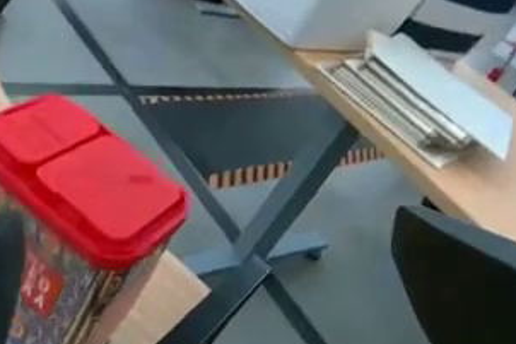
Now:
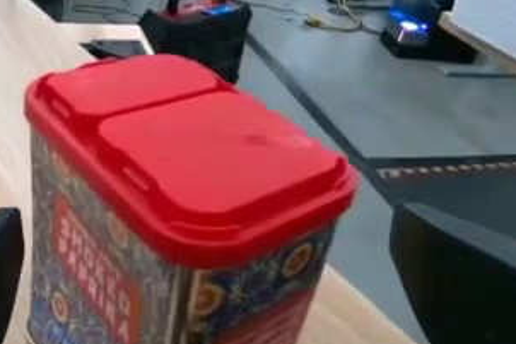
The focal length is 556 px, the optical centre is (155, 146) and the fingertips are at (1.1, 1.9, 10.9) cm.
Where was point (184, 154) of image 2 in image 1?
[96, 196]
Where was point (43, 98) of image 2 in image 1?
out of view
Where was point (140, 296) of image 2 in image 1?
[62, 282]
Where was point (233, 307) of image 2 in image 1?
[123, 286]
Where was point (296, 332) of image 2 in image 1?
[140, 290]
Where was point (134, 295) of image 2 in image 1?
[55, 280]
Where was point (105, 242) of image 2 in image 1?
[34, 247]
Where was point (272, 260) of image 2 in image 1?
[145, 257]
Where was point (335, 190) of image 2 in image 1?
[182, 212]
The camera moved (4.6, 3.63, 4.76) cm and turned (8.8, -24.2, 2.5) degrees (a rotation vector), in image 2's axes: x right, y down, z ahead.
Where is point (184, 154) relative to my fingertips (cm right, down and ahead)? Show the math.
Same point in image 1: (96, 196)
Lens distortion: small
Without the rotation = (96, 196) rotated by (-8.8, 24.2, -2.5) degrees = (344, 287)
Disparity in x = 344 - 184 = 160 px
Pixels from centre = 344 - 155 = 189 px
Depth = (focal length · move right - pixels from centre · move ahead) / disparity = (556 · 4.6 - 189 · 4.76) / 160 = (2557.6 - 899.64) / 160 = 1657.96 / 160 = 10.4 cm
Right of the camera = (x - centre x) · depth / focal length = (184 - 155) · 10.4 / 556 = 0.5 cm
Down from the camera = (y - centre y) · depth / focal length = (154 - 146) · 10.4 / 556 = 0.1 cm
From the fingertips = (right, down, depth) - fingertips = (0.5, 0.1, 10.4) - (1.1, 1.9, 10.9) = (-0.6, -1.8, -0.5) cm
Would the fingertips close on that exact spot? maybe
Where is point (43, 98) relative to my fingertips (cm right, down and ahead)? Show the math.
Same point in image 1: out of view, so can't triangulate
Estimated depth ≈ 12.3 cm
Right of the camera = (x - centre x) · depth / focal length = (43 - 155) · 12.3 / 556 = -2.5 cm
Down from the camera = (y - centre y) · depth / focal length = (98 - 146) · 12.3 / 556 = -1.1 cm
From the fingertips = (right, down, depth) - fingertips = (-2.5, -1.1, 12.3) - (1.1, 1.9, 10.9) = (-3.6, -3.0, 1.4) cm
Would the fingertips close on that exact spot? no
